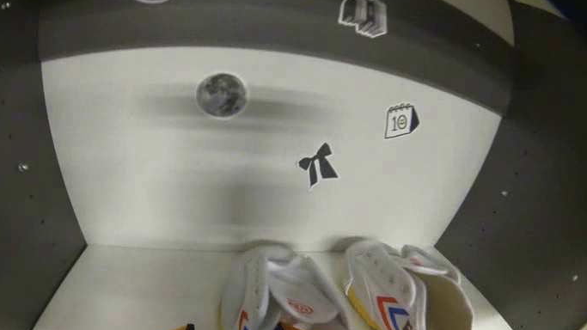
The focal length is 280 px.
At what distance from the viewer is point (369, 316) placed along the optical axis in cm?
19.7

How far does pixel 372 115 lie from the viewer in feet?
0.810

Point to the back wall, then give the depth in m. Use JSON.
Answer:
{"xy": [318, 164], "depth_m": 0.264}

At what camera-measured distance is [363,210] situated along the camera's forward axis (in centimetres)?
30.8

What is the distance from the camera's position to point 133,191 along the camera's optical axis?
227 millimetres

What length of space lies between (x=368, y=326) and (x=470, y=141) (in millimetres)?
261

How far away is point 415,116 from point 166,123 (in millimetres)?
232

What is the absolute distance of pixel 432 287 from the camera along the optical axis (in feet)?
0.563

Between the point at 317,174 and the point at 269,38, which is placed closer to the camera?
the point at 269,38

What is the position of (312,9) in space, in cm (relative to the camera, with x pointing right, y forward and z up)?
(2.1, 17.8, 13.4)

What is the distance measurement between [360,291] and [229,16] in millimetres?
275

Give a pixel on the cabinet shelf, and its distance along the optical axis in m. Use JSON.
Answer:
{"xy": [117, 303], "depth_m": 0.174}

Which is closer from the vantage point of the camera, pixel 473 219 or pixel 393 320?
pixel 393 320

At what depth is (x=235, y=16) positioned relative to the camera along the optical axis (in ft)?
0.552

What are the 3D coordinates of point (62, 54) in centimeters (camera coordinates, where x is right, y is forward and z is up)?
(-16.6, 13.9, 11.0)

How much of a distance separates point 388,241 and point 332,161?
0.565ft

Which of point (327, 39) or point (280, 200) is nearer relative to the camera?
point (327, 39)

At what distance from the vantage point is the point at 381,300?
192 millimetres

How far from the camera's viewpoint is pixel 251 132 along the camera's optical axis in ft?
0.752
